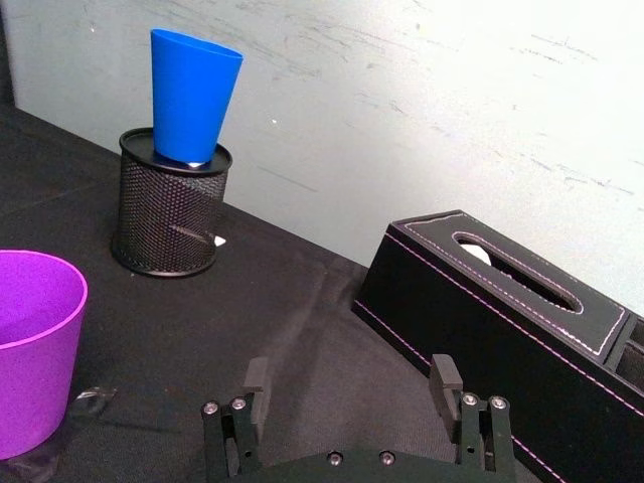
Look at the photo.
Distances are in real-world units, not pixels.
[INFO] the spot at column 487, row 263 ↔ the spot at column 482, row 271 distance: 32 mm.
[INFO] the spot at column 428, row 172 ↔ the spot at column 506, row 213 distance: 139 mm.
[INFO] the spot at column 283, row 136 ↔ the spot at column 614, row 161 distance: 508 mm.
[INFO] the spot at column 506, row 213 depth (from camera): 624 mm.
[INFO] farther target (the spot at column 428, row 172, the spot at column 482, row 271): The spot at column 428, row 172.
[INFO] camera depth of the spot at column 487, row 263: 322 mm.
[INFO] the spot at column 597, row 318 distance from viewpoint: 289 mm.
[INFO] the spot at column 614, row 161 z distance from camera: 546 mm.
